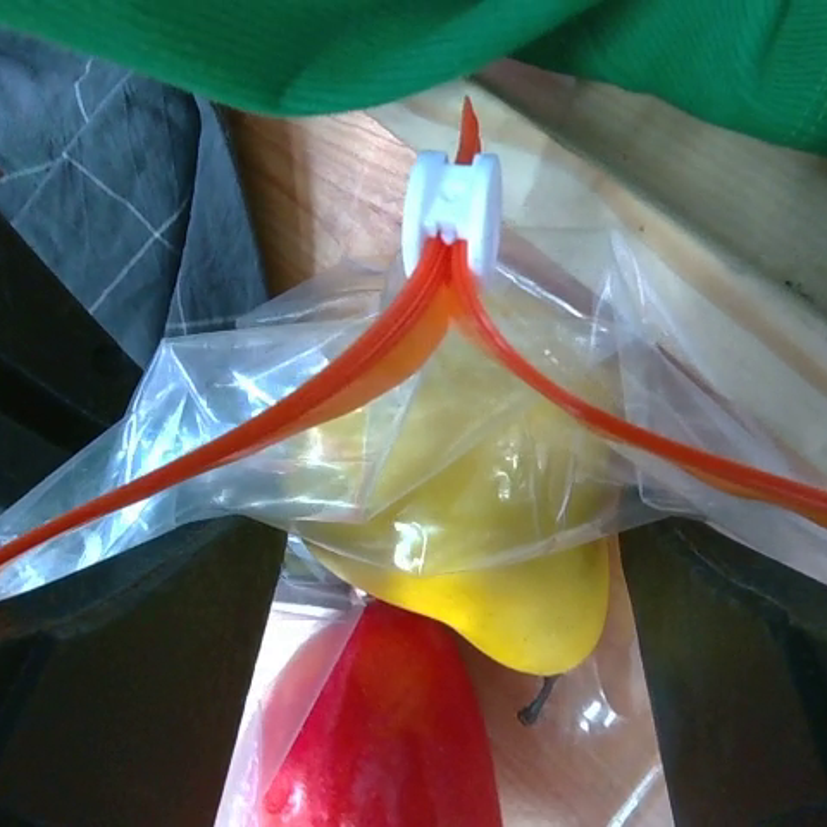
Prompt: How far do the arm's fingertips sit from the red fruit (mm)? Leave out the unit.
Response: 65

